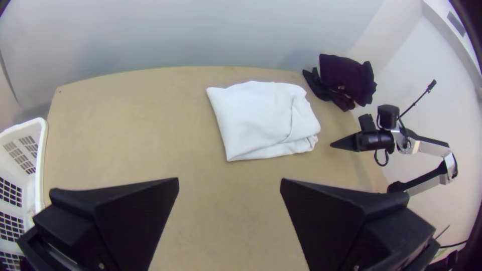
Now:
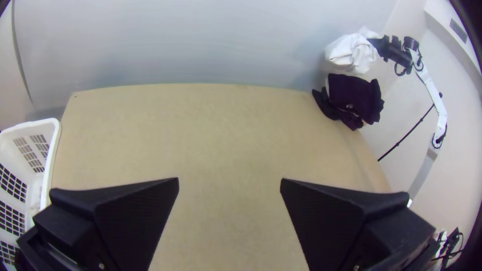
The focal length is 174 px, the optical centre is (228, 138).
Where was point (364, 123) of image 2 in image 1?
[356, 105]
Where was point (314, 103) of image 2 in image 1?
[305, 83]
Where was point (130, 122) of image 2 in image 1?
[117, 114]
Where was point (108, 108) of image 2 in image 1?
[94, 101]
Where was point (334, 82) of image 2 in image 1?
[325, 63]
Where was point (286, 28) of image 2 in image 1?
[276, 8]
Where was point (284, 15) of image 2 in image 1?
out of view
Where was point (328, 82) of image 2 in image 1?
[319, 62]
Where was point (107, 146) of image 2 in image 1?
[95, 141]
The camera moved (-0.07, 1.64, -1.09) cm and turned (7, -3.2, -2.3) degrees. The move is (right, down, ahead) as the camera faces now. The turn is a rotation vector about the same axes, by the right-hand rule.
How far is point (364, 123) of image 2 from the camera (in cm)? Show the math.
In image 1: (356, 105)
Lens distortion: too large to triangulate
Depth ~ 65.9 cm
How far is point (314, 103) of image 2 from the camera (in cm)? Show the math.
In image 1: (305, 83)
Lens distortion: too large to triangulate
Depth ~ 71.2 cm
